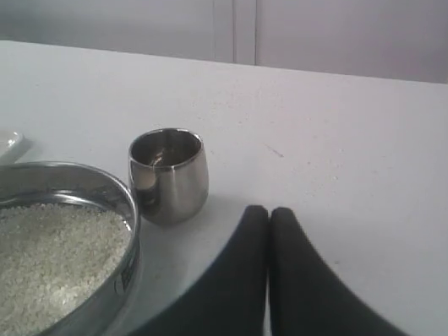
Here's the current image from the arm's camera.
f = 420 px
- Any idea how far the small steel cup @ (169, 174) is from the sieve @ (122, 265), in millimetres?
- 94mm
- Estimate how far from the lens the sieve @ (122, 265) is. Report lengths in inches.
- 12.3in
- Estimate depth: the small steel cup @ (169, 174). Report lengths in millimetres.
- 383mm
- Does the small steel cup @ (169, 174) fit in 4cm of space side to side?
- No
